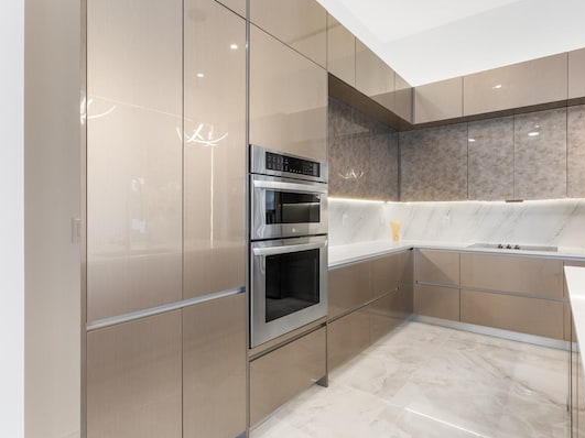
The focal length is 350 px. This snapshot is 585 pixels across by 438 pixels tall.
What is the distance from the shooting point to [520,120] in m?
3.63

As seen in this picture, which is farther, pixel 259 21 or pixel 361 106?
pixel 361 106

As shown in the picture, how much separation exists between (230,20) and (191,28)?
0.89ft

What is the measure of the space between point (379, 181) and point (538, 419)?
260 cm

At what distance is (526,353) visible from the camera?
3.02 metres

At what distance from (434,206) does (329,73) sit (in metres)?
2.52

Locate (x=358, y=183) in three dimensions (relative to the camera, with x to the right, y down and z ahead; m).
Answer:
(0.69, -0.38, 3.66)

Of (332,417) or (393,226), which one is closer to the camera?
(332,417)

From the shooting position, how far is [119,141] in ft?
4.17

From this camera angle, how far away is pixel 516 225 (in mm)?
3814

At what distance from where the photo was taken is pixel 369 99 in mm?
3136

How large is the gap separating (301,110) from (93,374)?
1736 mm

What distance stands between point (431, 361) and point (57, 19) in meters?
3.21

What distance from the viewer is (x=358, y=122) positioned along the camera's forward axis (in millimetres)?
3627

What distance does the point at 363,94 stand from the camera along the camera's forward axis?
2.97m

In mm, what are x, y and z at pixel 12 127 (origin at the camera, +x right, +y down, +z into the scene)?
(-1191, -393, 1509)

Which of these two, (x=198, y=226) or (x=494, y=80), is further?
(x=494, y=80)

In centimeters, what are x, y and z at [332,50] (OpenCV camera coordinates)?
(29, -123, 252)

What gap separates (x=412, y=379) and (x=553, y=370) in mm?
1152

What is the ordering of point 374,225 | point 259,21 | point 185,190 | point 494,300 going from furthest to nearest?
point 374,225 → point 494,300 → point 259,21 → point 185,190

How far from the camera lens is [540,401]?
225cm

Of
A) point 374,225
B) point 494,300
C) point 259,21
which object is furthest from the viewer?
point 374,225

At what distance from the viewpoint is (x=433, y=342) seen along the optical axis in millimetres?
3284
